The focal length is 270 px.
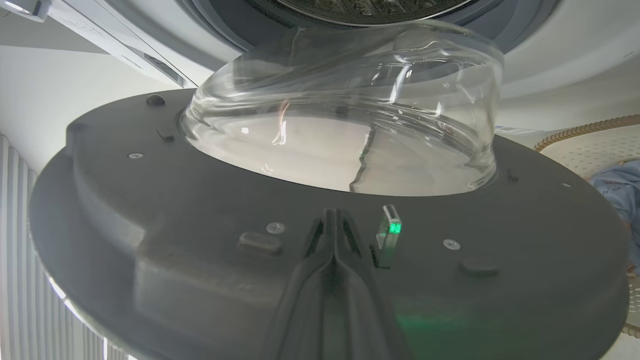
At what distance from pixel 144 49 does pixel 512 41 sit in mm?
409

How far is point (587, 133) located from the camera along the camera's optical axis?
0.344m

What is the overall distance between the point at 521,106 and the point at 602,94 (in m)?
0.101

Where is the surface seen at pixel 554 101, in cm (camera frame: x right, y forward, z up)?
(30.6, 34.1, 10.3)

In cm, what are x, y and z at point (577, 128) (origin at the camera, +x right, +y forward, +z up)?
(34.8, 35.1, 6.9)

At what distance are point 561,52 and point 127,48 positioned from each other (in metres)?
0.483

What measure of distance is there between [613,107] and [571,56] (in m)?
0.148

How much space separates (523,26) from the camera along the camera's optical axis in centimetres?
20.5

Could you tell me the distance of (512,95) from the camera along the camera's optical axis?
35.2 centimetres

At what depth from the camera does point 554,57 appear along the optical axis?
9.72 inches

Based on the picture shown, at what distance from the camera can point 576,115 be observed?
0.369m

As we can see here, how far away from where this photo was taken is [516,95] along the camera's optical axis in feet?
1.150

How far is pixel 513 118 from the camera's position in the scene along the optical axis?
17.49 inches

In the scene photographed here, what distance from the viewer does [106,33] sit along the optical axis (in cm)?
30.0
